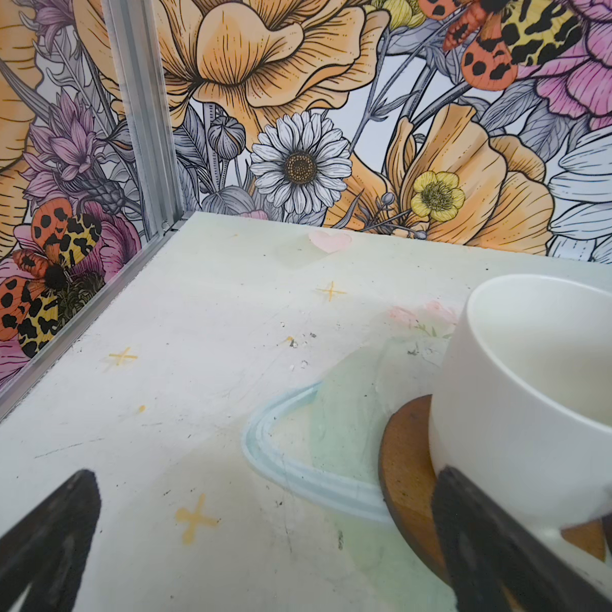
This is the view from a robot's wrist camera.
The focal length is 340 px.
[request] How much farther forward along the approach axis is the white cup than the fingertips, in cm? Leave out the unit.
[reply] 5.5
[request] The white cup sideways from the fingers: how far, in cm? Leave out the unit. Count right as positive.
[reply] +14.7
